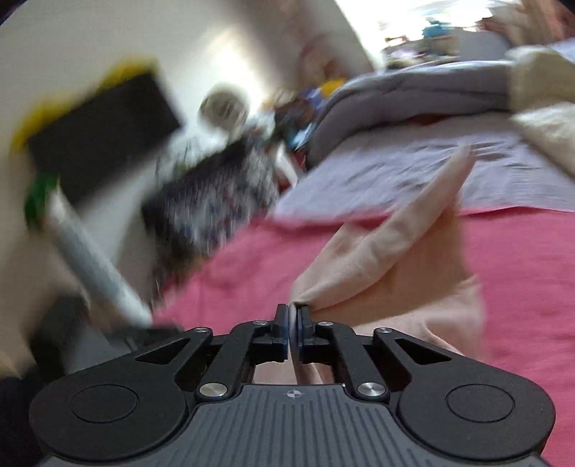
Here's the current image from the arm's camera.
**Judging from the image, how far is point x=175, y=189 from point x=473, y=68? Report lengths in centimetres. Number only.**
133.5

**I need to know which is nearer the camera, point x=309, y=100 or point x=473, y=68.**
point x=473, y=68

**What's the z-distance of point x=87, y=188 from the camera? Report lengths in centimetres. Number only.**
101.5

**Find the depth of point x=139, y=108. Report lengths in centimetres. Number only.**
116.2

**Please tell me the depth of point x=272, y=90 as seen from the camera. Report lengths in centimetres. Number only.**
182.7

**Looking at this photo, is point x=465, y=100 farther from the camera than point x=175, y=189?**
No

